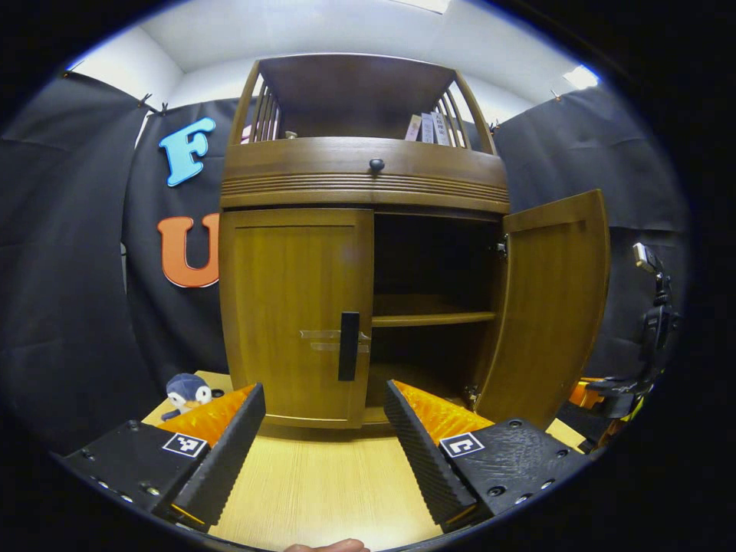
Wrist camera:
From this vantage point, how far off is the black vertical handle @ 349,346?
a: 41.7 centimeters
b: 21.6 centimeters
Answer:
a: 41.7 centimeters
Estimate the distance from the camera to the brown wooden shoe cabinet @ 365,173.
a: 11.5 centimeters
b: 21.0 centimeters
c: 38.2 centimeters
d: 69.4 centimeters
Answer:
c: 38.2 centimeters
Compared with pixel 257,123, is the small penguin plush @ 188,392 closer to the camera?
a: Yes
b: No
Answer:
a: Yes
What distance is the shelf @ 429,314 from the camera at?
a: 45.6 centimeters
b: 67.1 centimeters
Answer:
a: 45.6 centimeters
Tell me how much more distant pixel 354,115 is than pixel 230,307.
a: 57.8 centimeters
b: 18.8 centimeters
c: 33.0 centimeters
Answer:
c: 33.0 centimeters
